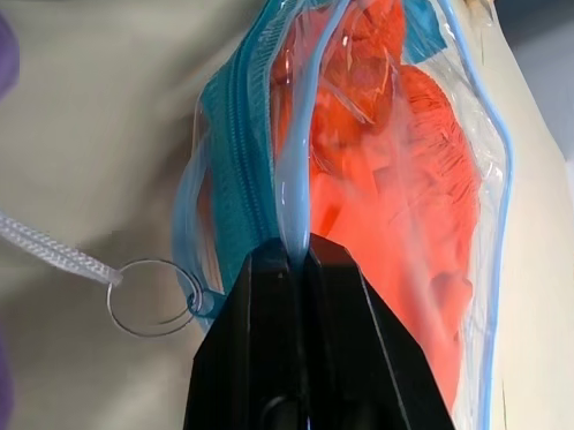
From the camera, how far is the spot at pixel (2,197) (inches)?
4.2 inches, roughly.
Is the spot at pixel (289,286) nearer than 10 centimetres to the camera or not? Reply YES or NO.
YES.
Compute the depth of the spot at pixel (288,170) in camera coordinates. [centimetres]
Approximately 9.5 centimetres.
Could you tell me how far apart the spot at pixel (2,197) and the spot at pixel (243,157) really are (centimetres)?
Roughly 5.9 centimetres.
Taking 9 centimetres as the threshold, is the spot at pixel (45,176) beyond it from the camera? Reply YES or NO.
YES.
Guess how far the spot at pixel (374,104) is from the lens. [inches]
It's roughly 6.7 inches from the lens.
